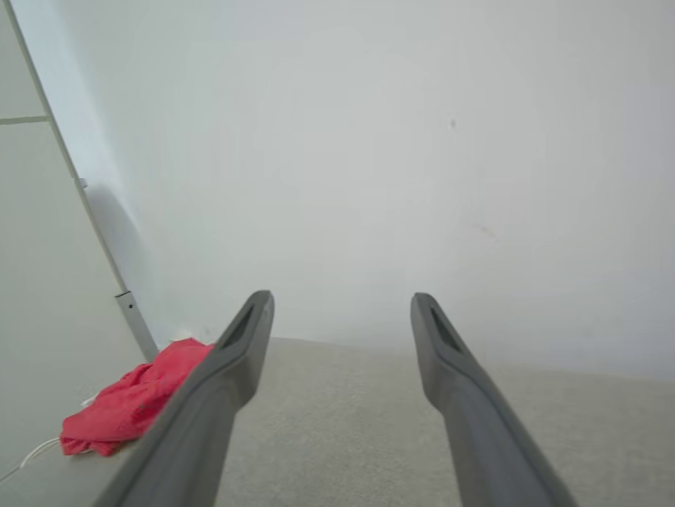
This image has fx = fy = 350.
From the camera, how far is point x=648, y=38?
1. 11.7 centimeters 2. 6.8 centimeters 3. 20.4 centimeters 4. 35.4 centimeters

4

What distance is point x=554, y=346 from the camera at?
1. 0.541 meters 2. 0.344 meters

1

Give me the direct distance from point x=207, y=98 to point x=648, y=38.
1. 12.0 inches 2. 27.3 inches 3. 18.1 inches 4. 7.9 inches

2

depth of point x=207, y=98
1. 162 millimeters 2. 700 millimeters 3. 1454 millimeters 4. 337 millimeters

2

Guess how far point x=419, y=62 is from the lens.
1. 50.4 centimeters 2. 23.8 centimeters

1

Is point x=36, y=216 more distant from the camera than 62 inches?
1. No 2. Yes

1

